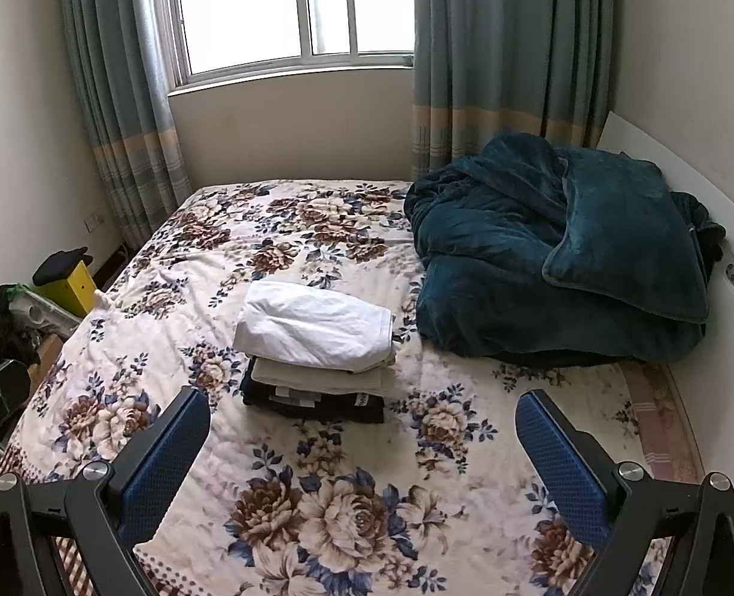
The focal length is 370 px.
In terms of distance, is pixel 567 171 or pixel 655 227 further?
pixel 567 171

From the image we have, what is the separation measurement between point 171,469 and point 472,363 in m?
0.574

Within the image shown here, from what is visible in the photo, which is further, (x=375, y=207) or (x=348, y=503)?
(x=375, y=207)

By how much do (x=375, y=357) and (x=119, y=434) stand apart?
468mm

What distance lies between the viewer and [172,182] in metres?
1.275

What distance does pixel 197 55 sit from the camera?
112.1cm

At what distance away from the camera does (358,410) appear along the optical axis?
0.535 meters

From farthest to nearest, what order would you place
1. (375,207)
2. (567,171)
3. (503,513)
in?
(375,207), (567,171), (503,513)

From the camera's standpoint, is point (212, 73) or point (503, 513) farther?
point (212, 73)

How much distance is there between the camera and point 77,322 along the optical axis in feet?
3.362

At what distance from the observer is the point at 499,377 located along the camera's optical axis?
1.934 ft

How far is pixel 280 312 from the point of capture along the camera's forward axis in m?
0.525

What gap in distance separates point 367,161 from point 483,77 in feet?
1.638

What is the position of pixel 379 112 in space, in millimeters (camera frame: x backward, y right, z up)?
(-1108, 43, 610)

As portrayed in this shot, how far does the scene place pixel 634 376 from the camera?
1.778 ft

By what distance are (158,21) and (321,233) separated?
109.5cm

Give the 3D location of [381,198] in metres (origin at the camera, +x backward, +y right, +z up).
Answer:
(-1.022, 0.041, 0.282)

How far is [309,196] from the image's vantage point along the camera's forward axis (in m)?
1.063

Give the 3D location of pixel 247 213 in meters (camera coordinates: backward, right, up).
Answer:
(-1.028, -0.351, 0.246)

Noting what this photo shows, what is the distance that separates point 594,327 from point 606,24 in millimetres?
953

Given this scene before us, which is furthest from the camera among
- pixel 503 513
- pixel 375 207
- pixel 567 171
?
pixel 375 207

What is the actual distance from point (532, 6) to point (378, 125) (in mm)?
658

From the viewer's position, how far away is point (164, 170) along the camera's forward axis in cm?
125.9
